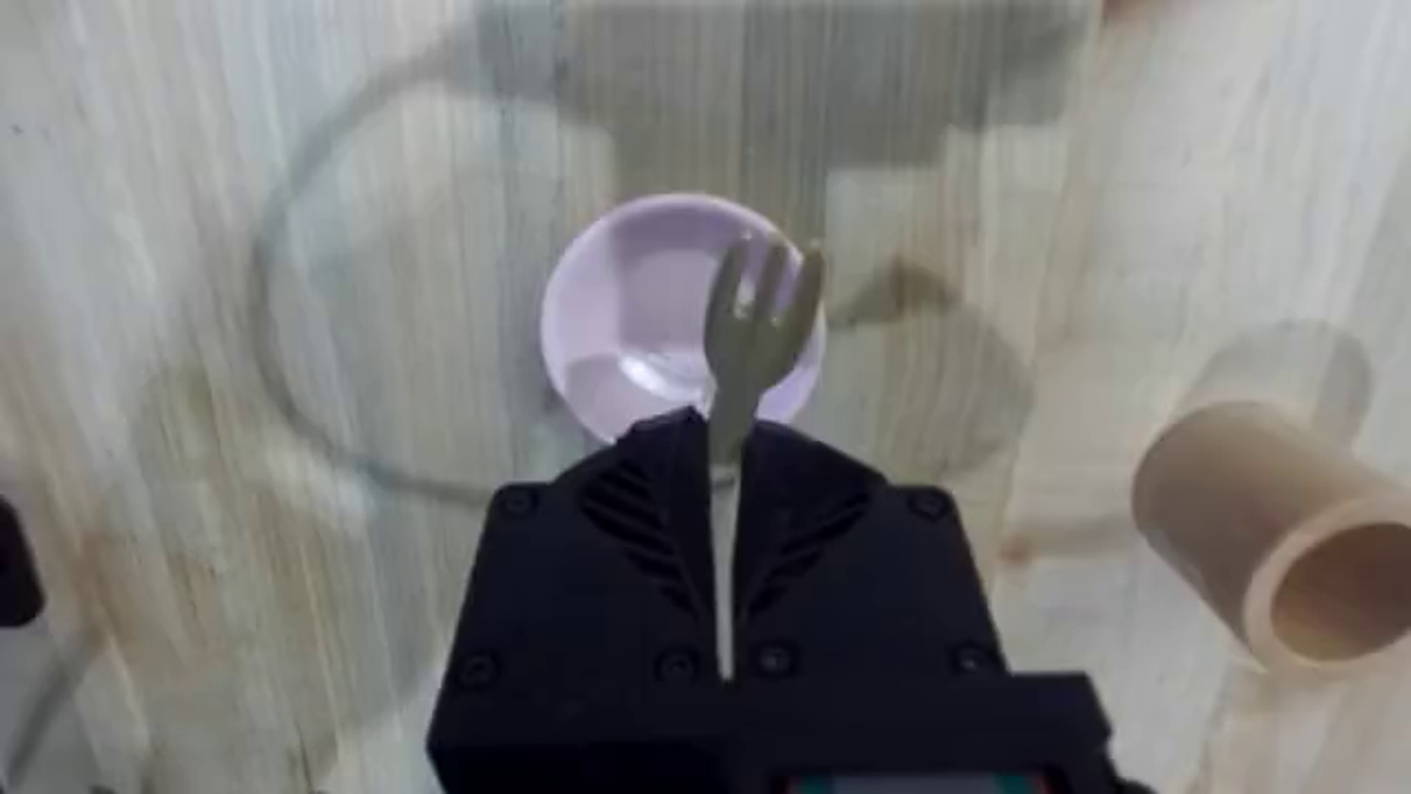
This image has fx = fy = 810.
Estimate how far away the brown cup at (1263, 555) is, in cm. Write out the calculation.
True size ≈ 5.2 cm
Edge pixels: (1211, 605), (1360, 465)
Size in pixels = √((1360 - 1211)² + (605 - 465)²) = 204 px
Distance from the camera = focal length × true size / size in pixels = 810 × 5.2 / 204 = 20.6 cm
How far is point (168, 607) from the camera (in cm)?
27.3
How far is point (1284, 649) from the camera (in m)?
0.214
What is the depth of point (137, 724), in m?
0.293
